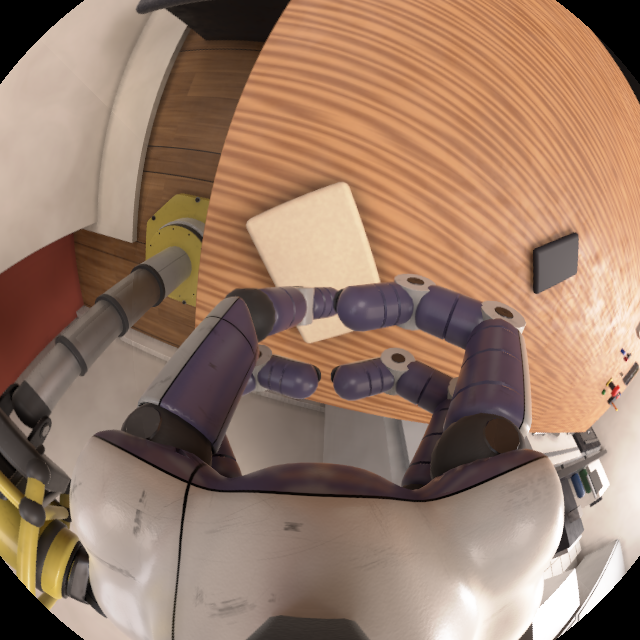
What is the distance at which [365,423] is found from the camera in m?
0.856

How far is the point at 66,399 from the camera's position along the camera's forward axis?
2.491 ft

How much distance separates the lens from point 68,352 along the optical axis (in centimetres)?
35.1

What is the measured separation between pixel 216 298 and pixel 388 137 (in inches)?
11.84

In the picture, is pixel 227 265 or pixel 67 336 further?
pixel 67 336

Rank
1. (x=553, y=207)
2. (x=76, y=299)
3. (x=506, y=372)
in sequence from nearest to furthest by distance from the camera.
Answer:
(x=506, y=372)
(x=553, y=207)
(x=76, y=299)

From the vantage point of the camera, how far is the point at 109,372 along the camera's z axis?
1052 mm

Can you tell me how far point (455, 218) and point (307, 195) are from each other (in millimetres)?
178

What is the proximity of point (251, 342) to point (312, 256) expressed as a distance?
18.0 cm

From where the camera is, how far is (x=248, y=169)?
0.224 meters

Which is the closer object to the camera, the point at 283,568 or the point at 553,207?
the point at 283,568

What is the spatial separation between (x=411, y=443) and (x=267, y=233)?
0.729 m

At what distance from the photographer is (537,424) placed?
523 millimetres

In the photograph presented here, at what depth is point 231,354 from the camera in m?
0.081

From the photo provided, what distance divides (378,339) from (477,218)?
0.220m

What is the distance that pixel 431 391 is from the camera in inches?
5.47

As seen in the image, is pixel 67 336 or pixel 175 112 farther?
pixel 175 112

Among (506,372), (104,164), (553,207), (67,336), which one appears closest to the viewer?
(506,372)

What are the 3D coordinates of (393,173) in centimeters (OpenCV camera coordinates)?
(8.1, -16.0, 22.0)

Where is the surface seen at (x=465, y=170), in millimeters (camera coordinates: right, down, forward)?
(170, -175, 206)

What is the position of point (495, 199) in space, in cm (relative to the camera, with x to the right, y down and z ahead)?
(22.1, -15.2, 21.8)

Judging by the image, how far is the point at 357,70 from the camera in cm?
15.3

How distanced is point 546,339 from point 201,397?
56.2 cm
